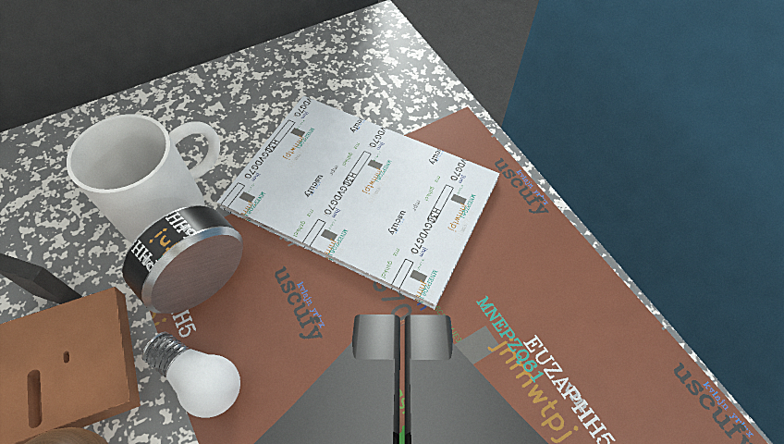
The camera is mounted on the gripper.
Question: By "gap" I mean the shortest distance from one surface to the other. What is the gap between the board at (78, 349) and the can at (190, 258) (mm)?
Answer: 23 millimeters

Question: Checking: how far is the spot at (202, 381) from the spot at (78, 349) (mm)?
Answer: 113 millimeters

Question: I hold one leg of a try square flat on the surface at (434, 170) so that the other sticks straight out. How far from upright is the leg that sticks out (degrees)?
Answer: 0°

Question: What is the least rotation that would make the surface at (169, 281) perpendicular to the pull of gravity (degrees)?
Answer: 90°

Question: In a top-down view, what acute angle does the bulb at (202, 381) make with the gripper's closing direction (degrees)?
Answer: 32°

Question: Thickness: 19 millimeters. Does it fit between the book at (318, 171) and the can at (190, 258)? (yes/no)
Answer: yes

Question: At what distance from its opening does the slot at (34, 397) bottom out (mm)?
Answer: 14 millimeters

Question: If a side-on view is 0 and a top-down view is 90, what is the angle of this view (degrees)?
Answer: 59°

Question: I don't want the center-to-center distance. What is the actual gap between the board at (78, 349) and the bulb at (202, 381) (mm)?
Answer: 15 millimeters

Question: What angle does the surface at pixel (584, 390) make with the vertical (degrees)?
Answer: 90°

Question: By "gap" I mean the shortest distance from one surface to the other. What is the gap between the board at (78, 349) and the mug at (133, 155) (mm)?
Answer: 44 millimeters

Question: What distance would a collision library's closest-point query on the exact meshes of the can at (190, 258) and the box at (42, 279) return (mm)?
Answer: 58 millimeters

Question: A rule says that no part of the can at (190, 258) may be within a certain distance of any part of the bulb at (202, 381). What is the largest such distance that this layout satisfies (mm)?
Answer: 14 millimeters

